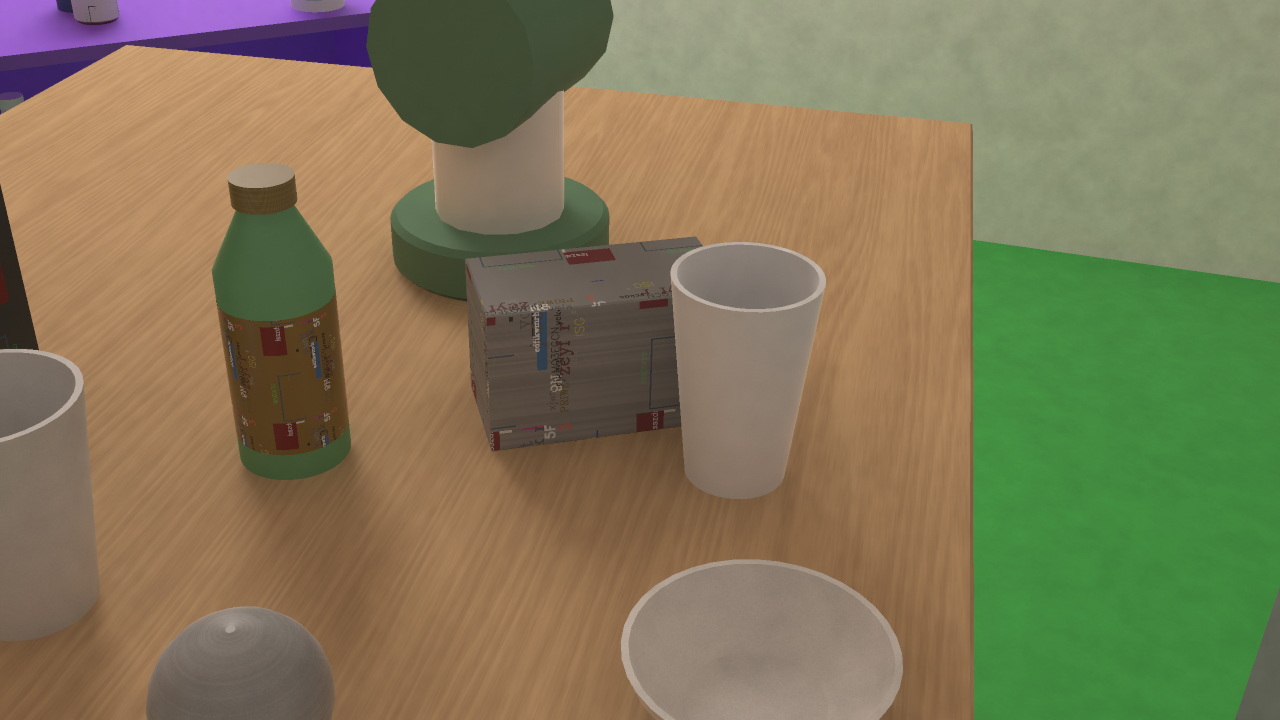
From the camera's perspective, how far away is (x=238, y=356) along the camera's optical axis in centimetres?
64.2

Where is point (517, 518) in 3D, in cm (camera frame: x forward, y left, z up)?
(65.0, 5.9, -7.6)

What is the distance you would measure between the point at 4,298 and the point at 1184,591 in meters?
1.77

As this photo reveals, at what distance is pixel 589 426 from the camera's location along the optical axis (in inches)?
27.81

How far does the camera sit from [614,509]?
65.8cm

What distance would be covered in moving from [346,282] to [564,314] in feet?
0.80

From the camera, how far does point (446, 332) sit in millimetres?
806

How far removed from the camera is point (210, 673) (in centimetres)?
46.8

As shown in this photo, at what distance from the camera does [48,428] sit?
524mm

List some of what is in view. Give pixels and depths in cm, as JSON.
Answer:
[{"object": "bottle", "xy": [280, 331], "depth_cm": 63.1}]

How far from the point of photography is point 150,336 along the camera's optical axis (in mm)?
794

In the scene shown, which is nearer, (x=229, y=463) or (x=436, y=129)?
(x=229, y=463)

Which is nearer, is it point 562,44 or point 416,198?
point 562,44

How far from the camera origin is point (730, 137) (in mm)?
1095

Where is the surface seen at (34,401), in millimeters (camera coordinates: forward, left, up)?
(578, 259, -18)

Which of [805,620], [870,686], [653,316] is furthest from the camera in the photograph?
[653,316]

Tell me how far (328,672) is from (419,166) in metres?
0.59

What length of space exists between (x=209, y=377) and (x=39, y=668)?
232 mm
